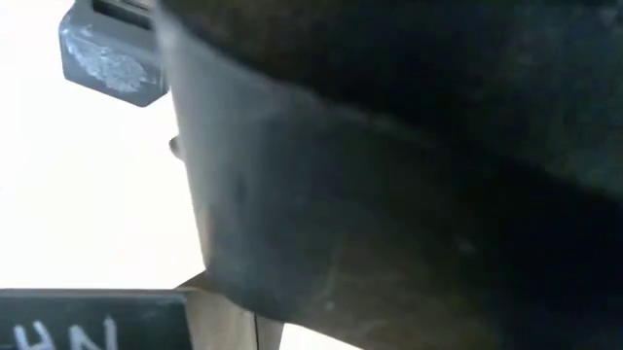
How much distance separates the camera from the point at (x=23, y=58), in inches?
=> 8.9 in
Depth to the point at (x=13, y=216), please. Measure in inches.
=> 8.3 in
Let me know whether the point at (x=52, y=86) is farther from the camera than 3.5 in.
=> yep
What distance separates the point at (x=25, y=174) from the camera, in inches?
=> 8.4 in
From where this photo was taken, how far away is the point at (x=115, y=262), in inches?
=> 8.2 in
Tell me the distance from the viewpoint to the point at (x=163, y=169). Measure in inches.
=> 8.4 in
How far does the point at (x=184, y=268) lie from the point of view of this shot, in inches?
=> 8.1 in
